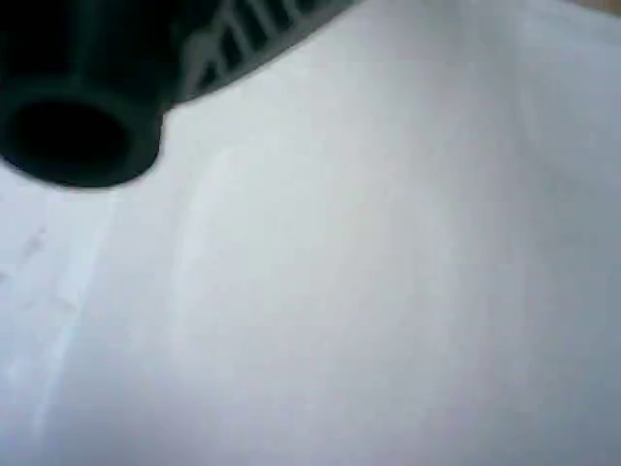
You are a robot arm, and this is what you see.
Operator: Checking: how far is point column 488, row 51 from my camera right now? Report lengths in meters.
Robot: around 0.171 m
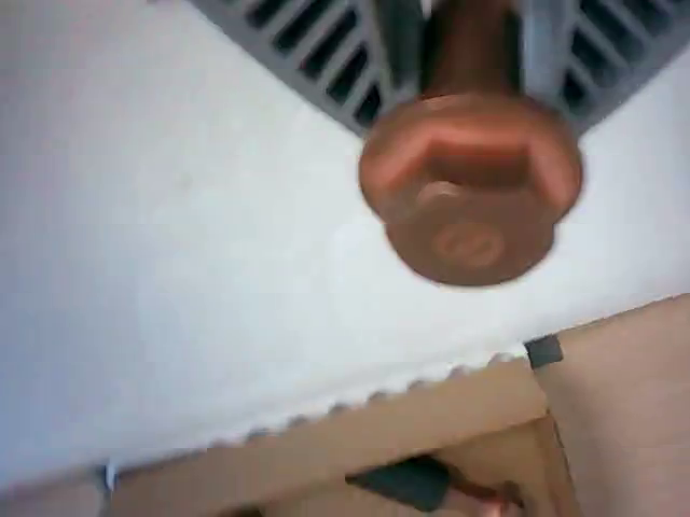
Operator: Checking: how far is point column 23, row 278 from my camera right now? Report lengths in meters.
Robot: around 0.348 m
